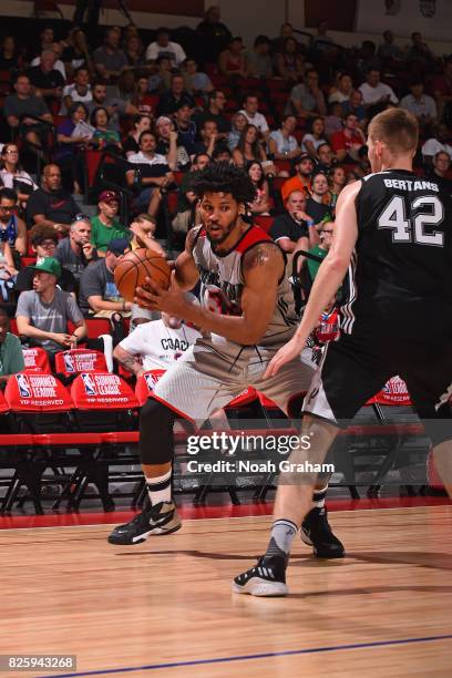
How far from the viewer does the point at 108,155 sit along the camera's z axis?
12.4m

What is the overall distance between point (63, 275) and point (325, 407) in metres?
6.48

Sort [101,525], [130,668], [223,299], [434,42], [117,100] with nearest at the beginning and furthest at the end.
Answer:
[130,668], [223,299], [101,525], [117,100], [434,42]

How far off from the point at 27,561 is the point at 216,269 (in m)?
1.62

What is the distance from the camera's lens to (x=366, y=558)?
528 centimetres

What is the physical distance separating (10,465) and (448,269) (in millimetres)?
4109

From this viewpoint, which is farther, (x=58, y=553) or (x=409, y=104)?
(x=409, y=104)

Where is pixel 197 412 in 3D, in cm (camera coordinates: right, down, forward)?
(-13, 35, 531)

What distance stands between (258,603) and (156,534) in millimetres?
1465

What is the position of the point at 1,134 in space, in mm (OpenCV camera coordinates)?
(-2612, -2380, 13133)

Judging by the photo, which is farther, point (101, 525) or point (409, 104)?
point (409, 104)

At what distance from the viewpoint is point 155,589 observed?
4441mm

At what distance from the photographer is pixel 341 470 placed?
9.00 m

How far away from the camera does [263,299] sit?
4.86 m

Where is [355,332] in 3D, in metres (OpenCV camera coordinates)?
(0.51, -0.02, 4.42)

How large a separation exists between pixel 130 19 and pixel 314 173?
214 inches

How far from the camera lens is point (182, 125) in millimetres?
14055

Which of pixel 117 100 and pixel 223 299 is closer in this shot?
pixel 223 299

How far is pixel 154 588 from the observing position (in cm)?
447

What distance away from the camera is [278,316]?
5.46 metres

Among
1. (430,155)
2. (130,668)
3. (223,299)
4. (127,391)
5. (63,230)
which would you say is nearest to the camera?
(130,668)

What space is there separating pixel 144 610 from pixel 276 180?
35.3 feet

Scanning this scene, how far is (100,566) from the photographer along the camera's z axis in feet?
16.4
